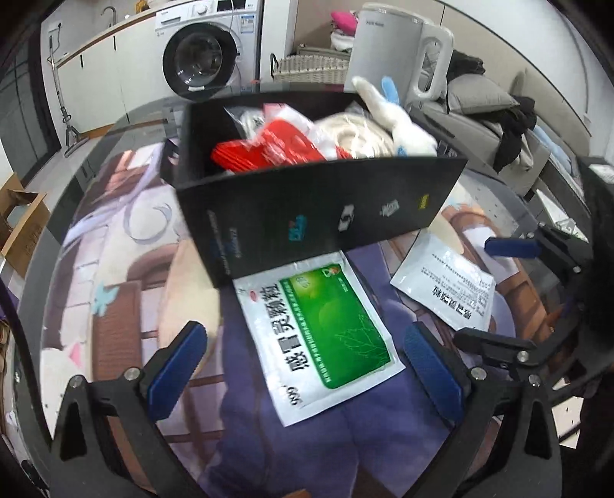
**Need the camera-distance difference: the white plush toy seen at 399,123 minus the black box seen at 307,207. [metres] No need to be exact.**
about 0.03 metres

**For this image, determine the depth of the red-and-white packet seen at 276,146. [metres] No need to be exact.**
about 0.10 metres

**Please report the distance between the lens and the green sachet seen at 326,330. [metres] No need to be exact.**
about 0.12 metres

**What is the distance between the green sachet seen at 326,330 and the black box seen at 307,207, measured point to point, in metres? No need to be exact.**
about 0.06 metres

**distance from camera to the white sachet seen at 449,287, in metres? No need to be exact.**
about 0.14 metres

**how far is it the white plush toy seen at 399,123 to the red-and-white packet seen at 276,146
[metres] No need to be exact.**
about 0.10 metres

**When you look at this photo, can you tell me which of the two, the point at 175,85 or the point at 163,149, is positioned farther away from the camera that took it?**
the point at 175,85

